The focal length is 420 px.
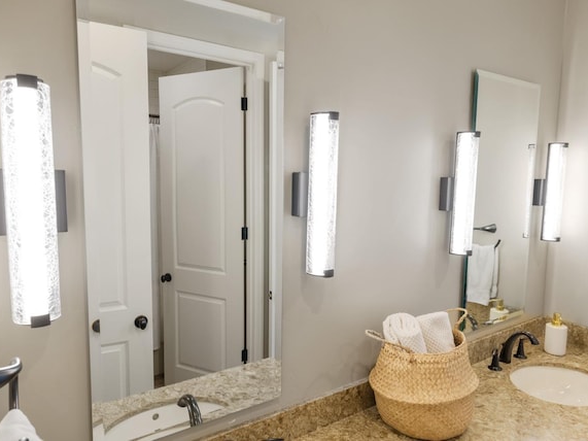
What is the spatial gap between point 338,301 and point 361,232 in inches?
9.5

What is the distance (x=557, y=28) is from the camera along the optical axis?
2.06m

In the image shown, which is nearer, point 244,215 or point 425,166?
point 244,215

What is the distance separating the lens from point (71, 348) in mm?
919

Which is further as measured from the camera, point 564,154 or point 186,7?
point 564,154

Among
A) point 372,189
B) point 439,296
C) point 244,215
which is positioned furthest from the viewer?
point 439,296

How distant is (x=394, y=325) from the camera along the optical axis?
1.32m

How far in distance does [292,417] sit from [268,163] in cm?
76

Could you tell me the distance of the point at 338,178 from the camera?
1332mm

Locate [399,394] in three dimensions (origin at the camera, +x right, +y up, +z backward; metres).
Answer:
(0.31, -0.51, -1.23)

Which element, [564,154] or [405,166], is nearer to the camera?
[405,166]

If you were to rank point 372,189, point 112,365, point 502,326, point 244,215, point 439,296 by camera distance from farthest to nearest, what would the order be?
point 502,326 > point 439,296 > point 372,189 > point 244,215 > point 112,365

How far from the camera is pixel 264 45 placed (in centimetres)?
114

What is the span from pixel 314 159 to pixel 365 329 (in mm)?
626

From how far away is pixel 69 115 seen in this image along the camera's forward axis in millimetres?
884

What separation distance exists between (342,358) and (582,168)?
62.5 inches

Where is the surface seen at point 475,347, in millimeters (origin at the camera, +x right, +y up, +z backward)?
(779, -546, -1795)

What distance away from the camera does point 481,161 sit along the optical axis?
5.80 feet

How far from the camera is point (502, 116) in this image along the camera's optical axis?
182 cm

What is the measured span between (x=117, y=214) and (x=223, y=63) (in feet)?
1.55

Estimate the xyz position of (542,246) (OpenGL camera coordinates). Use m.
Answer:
(1.29, -0.14, -2.17)

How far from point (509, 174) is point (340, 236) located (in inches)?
40.7

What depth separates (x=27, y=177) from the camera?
2.51 feet
